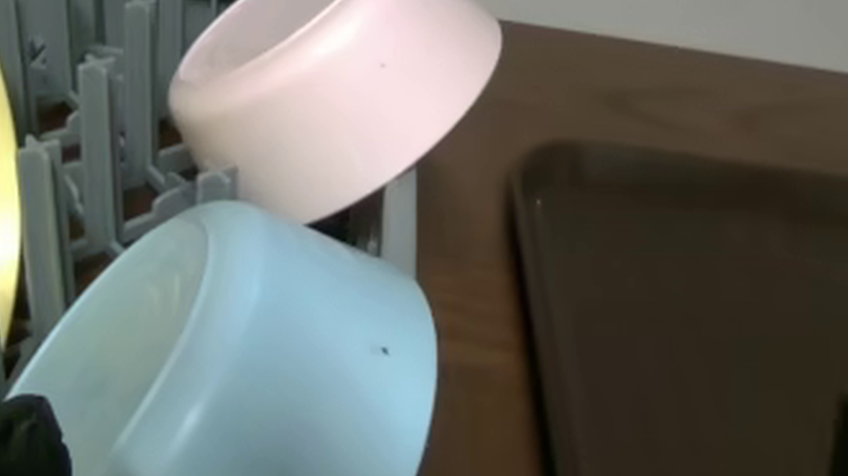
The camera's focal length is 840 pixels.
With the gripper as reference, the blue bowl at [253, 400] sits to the left.
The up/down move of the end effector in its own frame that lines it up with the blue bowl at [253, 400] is 34 mm down.
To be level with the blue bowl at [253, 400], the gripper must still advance 42 mm.
